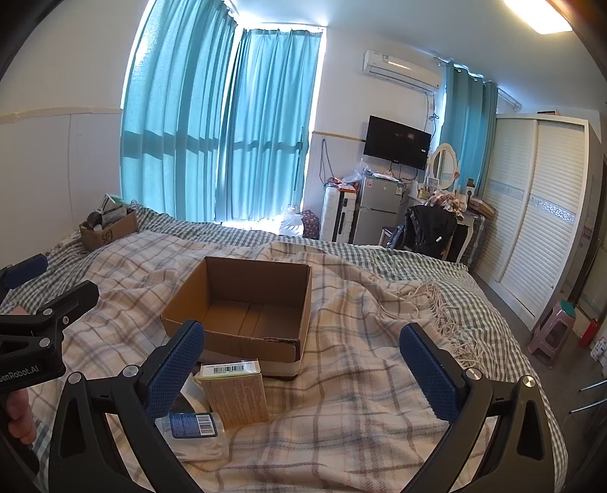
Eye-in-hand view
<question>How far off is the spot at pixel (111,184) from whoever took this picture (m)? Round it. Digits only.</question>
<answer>0.77</answer>
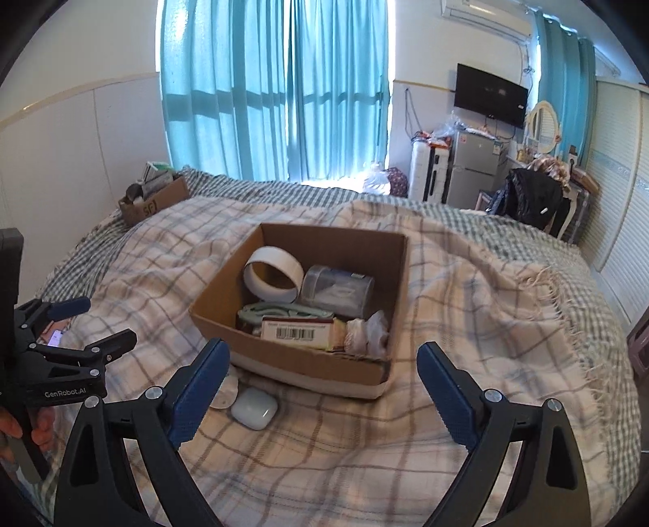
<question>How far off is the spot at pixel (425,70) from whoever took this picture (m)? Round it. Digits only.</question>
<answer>1.50</answer>
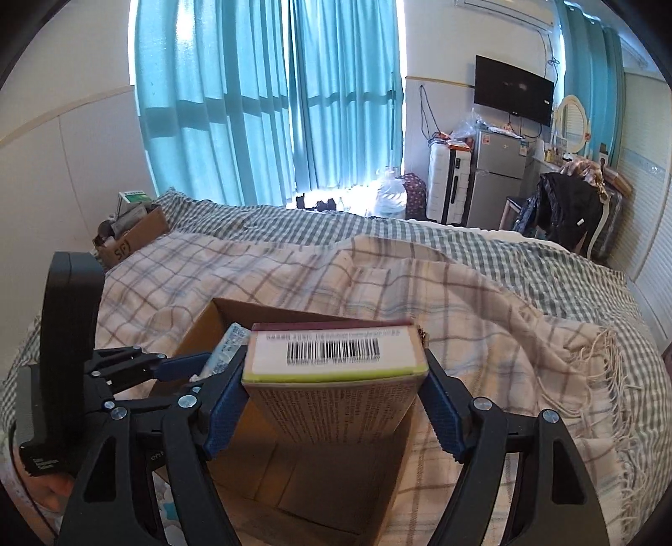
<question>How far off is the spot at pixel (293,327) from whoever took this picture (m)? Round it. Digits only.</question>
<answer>0.11</answer>
